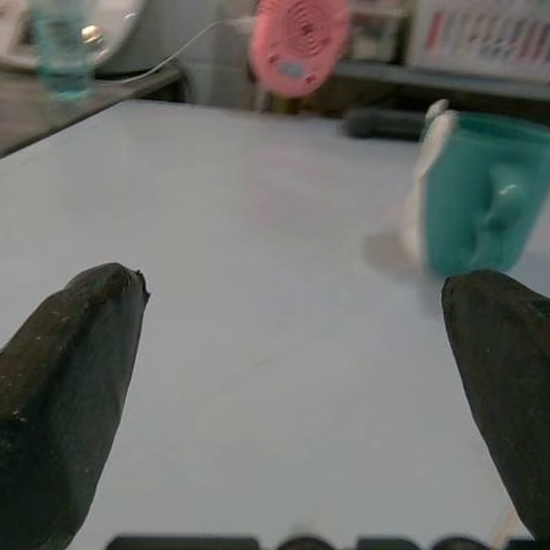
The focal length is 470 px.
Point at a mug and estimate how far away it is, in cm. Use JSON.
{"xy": [481, 189], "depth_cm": 25.7}
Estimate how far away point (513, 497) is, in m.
0.076
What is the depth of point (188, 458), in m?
0.172
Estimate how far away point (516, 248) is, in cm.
26.5
